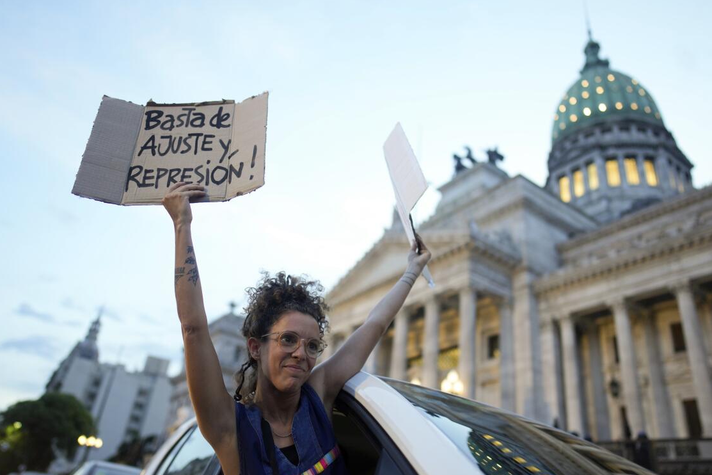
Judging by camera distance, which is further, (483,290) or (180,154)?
(483,290)

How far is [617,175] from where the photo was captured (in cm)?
4746

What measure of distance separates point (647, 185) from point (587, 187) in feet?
15.7

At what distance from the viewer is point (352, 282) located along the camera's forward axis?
34.9 meters

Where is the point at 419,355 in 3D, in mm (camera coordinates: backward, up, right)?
(-33523, -7572, 4052)

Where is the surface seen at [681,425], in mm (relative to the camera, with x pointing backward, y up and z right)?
(-22945, -8185, 14187)

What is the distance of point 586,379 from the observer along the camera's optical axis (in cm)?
2683

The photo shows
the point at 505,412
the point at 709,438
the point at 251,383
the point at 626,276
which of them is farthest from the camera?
the point at 626,276

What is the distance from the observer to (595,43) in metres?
65.9

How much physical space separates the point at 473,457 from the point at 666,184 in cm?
5257

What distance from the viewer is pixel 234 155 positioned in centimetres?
251

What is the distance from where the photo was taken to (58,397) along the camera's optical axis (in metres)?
48.7

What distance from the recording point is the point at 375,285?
31.7 m

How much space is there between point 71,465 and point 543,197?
74194mm

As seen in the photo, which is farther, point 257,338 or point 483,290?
point 483,290

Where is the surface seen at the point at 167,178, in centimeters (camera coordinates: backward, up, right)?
(-251, 29, -91)

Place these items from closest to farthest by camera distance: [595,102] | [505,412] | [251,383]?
[251,383] < [505,412] < [595,102]

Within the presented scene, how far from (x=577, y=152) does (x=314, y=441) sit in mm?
53148

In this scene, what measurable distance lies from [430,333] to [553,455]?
84.8ft

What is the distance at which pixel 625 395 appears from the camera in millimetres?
22826

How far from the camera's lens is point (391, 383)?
2226 millimetres

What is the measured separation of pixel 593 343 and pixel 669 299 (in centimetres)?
437

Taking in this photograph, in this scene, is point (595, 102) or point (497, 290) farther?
point (595, 102)
